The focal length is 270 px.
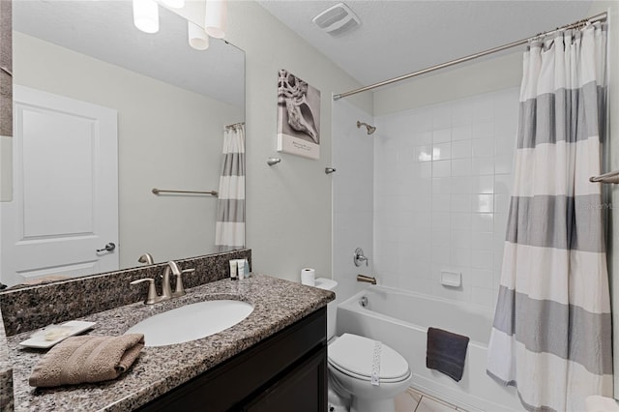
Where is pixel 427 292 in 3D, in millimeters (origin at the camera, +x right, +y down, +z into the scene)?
(1099, 809, 2504)

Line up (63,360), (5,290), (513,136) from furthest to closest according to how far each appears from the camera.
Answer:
(513,136) → (5,290) → (63,360)

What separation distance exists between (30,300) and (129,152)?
545 mm

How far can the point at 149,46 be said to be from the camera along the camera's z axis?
1.10 meters

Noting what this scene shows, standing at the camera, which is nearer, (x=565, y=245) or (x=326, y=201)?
(x=565, y=245)

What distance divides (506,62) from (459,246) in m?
1.54

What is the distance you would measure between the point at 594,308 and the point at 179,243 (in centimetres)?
193

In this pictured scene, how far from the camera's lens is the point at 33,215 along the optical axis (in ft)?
2.65

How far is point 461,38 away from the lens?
188cm

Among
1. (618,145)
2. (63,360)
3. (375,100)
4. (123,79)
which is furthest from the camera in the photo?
(375,100)

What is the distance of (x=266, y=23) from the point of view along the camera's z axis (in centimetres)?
160

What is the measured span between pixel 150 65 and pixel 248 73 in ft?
1.74

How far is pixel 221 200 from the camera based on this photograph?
1.32 m

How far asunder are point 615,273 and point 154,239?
2067mm

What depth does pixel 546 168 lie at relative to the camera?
142 centimetres

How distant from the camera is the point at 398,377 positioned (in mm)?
1376

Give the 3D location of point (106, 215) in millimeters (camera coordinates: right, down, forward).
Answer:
(-726, 33, 959)

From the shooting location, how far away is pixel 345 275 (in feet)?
7.65

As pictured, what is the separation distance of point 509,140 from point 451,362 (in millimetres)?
1726

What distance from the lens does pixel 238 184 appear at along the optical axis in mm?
1409

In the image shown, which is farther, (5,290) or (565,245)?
(565,245)

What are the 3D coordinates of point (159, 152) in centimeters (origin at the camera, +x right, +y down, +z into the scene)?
(-62, -22, 110)

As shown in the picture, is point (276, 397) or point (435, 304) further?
point (435, 304)
